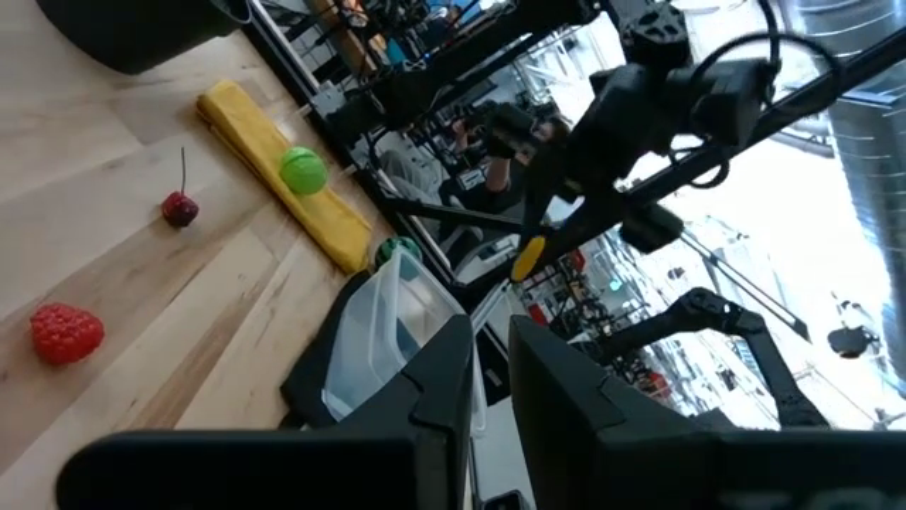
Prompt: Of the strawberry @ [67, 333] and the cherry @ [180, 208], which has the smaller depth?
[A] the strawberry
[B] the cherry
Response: A

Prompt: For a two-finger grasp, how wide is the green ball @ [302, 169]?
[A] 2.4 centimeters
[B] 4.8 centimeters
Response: B

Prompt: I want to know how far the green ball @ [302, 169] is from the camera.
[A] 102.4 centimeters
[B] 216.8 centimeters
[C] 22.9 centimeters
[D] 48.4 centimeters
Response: D

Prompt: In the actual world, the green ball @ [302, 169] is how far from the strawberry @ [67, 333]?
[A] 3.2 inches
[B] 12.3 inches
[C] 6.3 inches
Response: B

